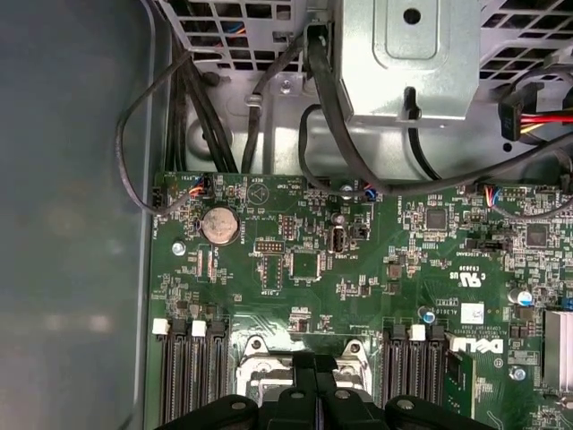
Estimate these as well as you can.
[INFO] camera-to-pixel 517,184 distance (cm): 20.2
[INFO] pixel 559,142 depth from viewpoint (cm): 18.2
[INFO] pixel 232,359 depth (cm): 20.0
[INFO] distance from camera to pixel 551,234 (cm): 20.1
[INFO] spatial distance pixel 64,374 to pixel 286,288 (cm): 11.1
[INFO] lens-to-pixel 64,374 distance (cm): 13.1
